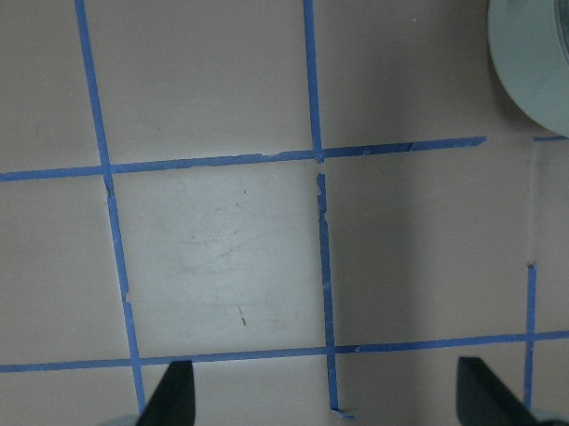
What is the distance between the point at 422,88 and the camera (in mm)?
464

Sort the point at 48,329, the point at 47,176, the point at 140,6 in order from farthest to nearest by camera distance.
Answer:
the point at 48,329
the point at 47,176
the point at 140,6

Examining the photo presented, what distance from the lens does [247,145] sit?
481 mm

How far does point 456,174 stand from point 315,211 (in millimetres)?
163

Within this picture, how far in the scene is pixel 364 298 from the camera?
1.680 ft

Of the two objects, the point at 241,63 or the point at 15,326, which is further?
the point at 15,326

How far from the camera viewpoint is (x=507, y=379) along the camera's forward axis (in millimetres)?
528

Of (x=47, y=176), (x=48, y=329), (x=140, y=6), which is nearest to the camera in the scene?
(x=140, y=6)

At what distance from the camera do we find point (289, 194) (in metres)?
0.490

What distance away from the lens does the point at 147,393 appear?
1.784 ft

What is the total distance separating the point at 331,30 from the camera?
455mm

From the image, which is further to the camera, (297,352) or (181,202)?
(297,352)

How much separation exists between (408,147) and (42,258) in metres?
0.443

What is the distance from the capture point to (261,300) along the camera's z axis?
516 millimetres

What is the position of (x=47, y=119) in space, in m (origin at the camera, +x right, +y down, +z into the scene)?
(-0.263, -0.104, 0.480)

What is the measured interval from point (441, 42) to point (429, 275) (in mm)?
259

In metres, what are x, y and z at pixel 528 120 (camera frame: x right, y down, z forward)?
(0.266, -0.101, 0.468)

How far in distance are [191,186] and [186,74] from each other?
0.398 feet

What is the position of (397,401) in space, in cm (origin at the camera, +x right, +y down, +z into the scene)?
(14.1, 23.6, 53.7)

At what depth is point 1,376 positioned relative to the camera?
54.4cm

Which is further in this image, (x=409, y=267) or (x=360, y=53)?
(x=409, y=267)

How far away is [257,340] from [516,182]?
35.2cm

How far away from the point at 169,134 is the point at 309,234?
0.637ft
